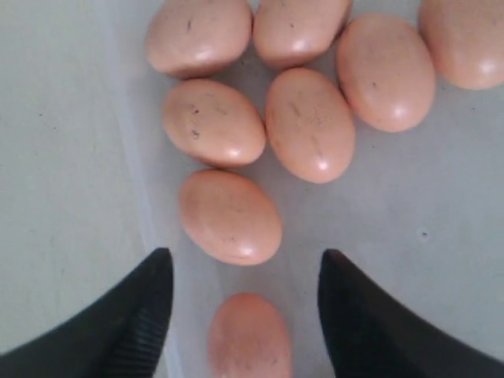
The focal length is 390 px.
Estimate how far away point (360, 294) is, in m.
0.090
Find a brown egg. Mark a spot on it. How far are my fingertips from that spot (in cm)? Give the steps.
Where the fingertips would meet: at (248, 276), depth ≈ 12.0 cm
Brown egg: at (248, 335), depth ≈ 18.0 cm
Ahead = object depth - fingertip depth = 18.0 - 12.0 = 6.0 cm
Right of the fingertips ≈ 0.0 cm
Down from the fingertips ≈ 4.3 cm
Distance = √(ahead² + right² + down²) = √(6.0² + 0.0² + 4.3²) = 7.4 cm
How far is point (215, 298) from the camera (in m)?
0.226
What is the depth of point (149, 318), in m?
0.094
